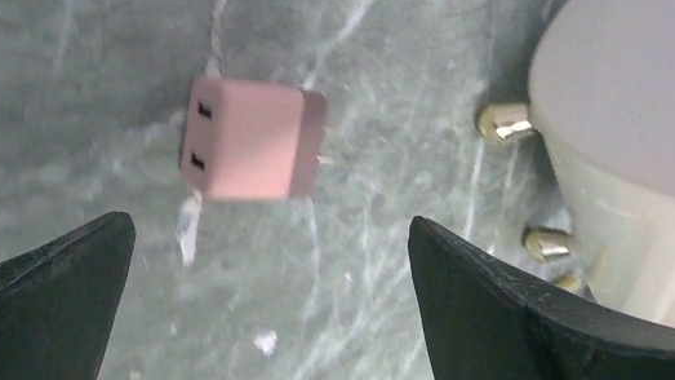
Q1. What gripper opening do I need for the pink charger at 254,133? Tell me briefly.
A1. The pink charger at 254,133 measures 0.049 m across.

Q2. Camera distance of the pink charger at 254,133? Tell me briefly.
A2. In camera coordinates, the pink charger at 254,133 has a depth of 0.172 m.

